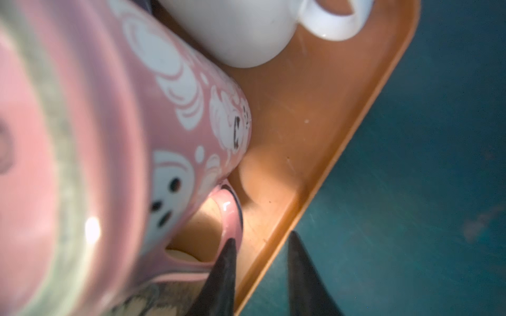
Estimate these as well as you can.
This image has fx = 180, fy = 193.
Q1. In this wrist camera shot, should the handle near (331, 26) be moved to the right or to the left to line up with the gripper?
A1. Left.

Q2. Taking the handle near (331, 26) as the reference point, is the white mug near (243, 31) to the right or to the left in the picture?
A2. Left.

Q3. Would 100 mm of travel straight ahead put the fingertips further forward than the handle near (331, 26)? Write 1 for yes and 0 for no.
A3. 1

